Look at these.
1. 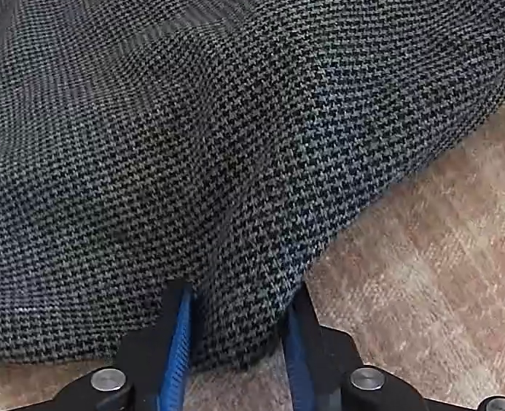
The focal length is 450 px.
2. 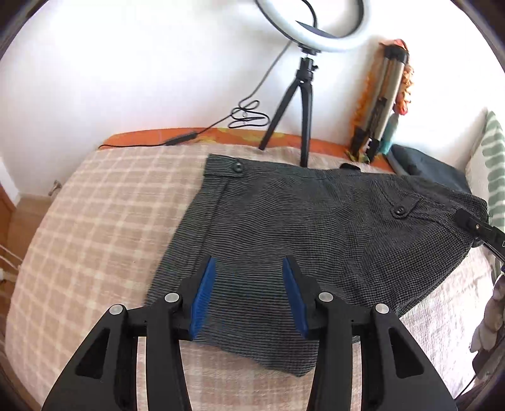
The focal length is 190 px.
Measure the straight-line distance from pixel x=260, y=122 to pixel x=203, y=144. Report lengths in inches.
4.7 in
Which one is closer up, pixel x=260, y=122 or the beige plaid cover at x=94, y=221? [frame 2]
the beige plaid cover at x=94, y=221
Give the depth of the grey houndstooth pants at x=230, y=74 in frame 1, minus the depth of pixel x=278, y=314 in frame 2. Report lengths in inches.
-0.9 in
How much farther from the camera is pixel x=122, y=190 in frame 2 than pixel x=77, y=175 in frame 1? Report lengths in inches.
5.2 in
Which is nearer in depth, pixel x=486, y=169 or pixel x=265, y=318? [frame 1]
pixel x=265, y=318
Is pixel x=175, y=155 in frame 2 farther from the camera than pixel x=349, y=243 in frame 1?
yes
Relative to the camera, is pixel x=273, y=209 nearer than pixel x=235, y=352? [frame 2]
no
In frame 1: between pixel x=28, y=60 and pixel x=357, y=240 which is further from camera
pixel x=28, y=60
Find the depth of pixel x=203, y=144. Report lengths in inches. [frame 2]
14.3 in
